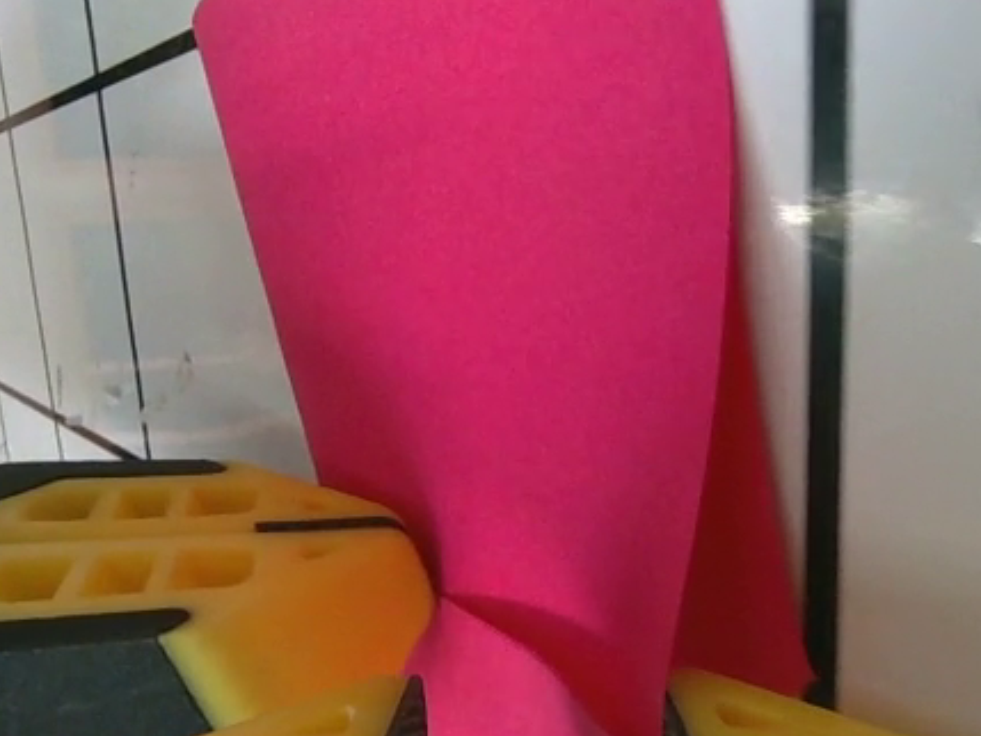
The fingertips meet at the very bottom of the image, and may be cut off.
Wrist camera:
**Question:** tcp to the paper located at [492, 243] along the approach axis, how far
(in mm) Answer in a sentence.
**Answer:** The remaining forward travel before the fingers are even with the paper located at [492, 243] is 41 mm.

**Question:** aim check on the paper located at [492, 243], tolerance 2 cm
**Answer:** Nope

